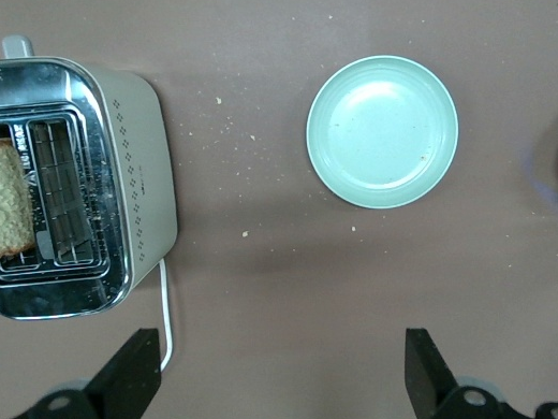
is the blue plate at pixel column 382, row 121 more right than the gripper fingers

Yes.

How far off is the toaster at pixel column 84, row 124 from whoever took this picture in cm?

About 37.1 centimetres.

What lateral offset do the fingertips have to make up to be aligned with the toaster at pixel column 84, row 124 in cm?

Left 19.3 centimetres.

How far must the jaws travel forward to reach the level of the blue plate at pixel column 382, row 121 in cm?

About 40.2 centimetres.

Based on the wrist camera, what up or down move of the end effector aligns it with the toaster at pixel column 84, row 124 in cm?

Up 9.4 centimetres.

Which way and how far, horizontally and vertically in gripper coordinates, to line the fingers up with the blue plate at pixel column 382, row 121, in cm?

Right 10.6 centimetres; up 10.5 centimetres.

